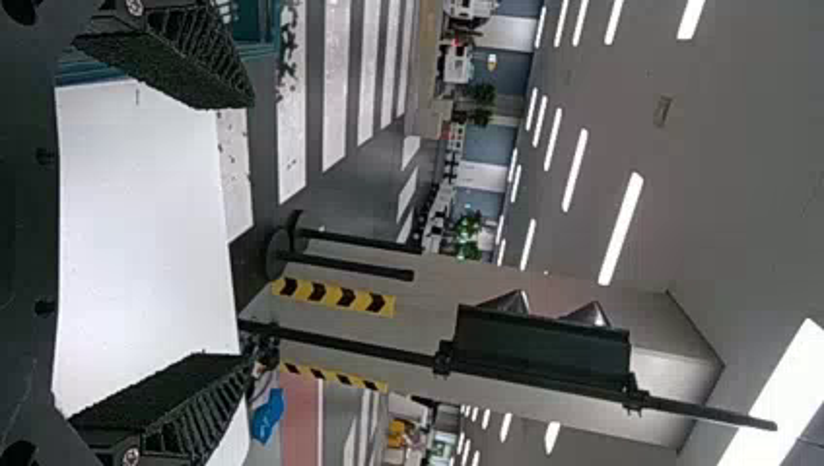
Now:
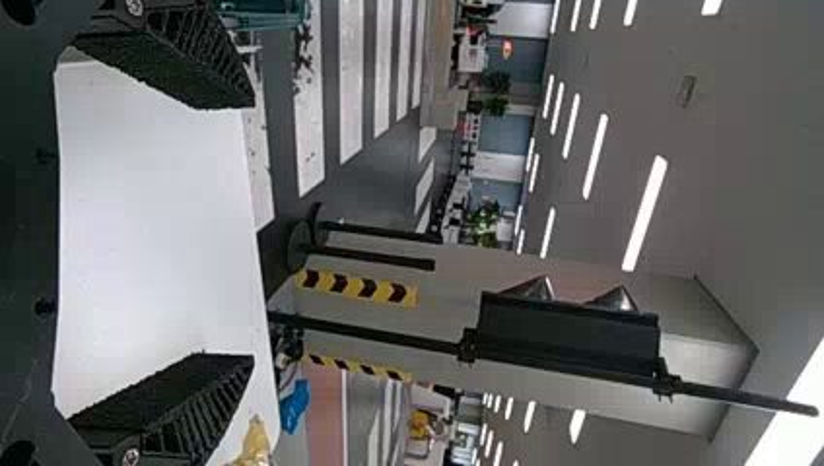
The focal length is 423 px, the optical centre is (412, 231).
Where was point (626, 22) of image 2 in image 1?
[607, 41]
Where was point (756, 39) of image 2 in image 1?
[727, 66]
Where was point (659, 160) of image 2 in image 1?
[636, 176]
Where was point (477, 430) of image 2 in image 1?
[454, 439]
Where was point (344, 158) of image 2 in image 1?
[327, 165]
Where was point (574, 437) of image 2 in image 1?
[549, 448]
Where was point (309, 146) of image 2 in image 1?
[291, 153]
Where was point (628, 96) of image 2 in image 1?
[608, 113]
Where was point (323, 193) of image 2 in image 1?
[304, 200]
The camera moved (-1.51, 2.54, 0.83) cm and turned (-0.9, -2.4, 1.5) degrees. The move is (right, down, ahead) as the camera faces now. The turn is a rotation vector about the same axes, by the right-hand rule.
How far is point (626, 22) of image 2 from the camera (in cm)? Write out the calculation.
Match in image 1: (607, 41)
Lens distortion: small
Without the rotation = (607, 41) rotated by (0.9, 2.4, -1.5) degrees = (625, 24)
Shift in y = 24 - 22 = 2 px, too small to triangulate
Depth by eye ~ 547.9 cm
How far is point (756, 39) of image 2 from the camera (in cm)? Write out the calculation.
Match in image 1: (727, 66)
Lens distortion: small
Without the rotation = (727, 66) rotated by (0.9, 2.4, -1.5) degrees = (753, 44)
Shift in y = 44 - 39 = 5 px, too small to triangulate
Depth by eye ~ 268.6 cm
